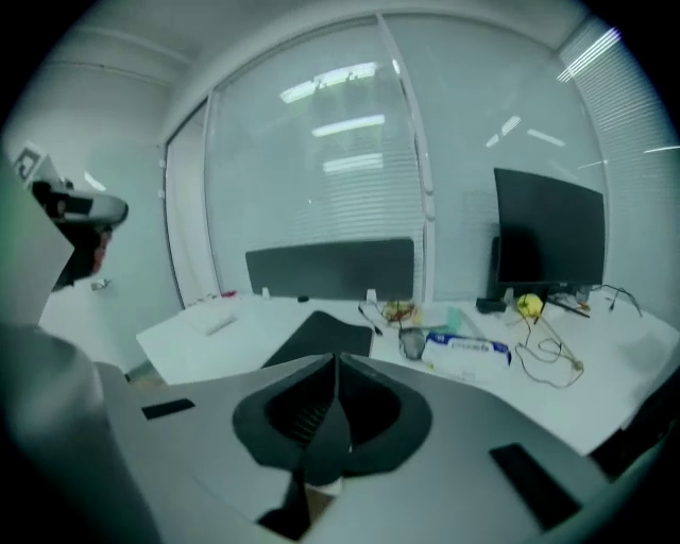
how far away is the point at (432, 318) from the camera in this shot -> around 41.3 centimeters
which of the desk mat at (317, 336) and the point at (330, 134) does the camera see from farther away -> the point at (330, 134)
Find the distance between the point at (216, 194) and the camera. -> around 78.4 centimeters
